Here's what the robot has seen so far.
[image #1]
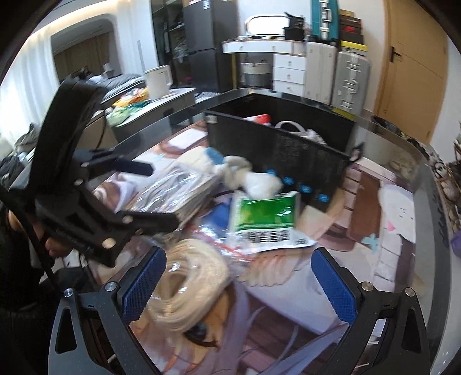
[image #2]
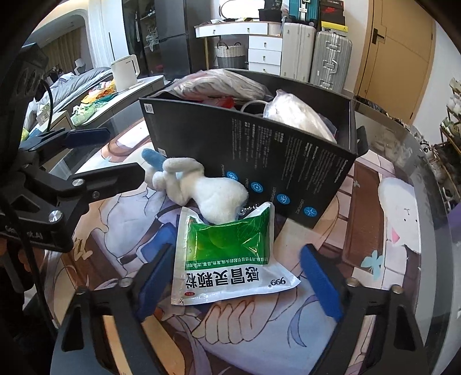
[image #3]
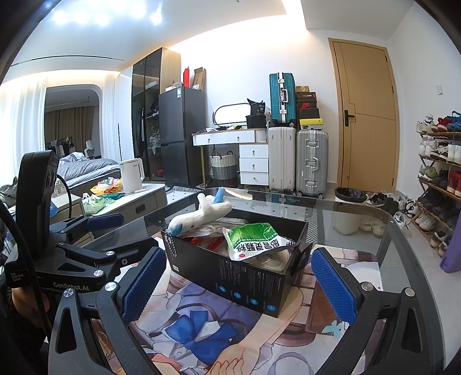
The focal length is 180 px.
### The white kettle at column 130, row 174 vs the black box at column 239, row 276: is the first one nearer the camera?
no

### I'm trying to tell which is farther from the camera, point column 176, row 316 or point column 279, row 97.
point column 279, row 97

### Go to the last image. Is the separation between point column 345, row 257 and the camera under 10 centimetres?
no

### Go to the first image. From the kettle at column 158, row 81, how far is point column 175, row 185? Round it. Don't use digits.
one hundred ten centimetres

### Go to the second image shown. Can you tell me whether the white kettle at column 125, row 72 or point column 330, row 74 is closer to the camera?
the white kettle at column 125, row 72

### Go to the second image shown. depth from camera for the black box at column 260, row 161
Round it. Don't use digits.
eleven centimetres

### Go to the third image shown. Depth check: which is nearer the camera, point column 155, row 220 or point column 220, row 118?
point column 155, row 220

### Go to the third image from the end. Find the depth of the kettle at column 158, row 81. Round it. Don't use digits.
eighty-six centimetres

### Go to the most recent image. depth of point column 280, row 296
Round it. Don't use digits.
sixteen centimetres

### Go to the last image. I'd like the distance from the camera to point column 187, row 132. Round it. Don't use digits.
two hundred nineteen centimetres

